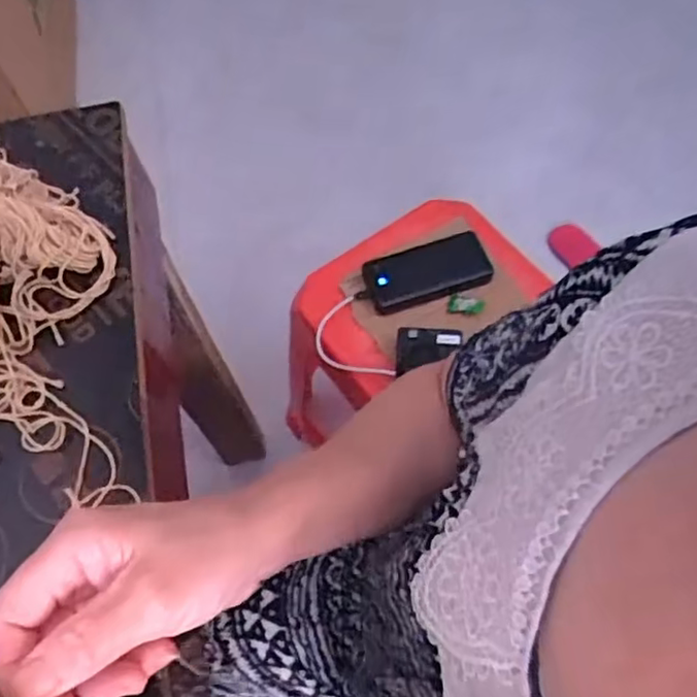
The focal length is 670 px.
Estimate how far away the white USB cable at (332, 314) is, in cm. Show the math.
Opposite edges: (351, 294), (393, 377)
Physical span: about 11.5 cm
Span in pixels = sqrt((393 - 351)^2 + (377 - 294)^2) = 93 px
Distance from the camera = focal length * physical span / span in pixels = 670 * 11.5 / 93 = 82.8 cm
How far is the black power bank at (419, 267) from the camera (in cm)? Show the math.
Opposite edges: (364, 293), (487, 254)
Physical span: about 16.2 cm
Span in pixels = sqrt((487 - 364)^2 + (293 - 254)^2) = 129 px
Distance from the camera = focal length * physical span / span in pixels = 670 * 16.2 / 129 = 84.1 cm
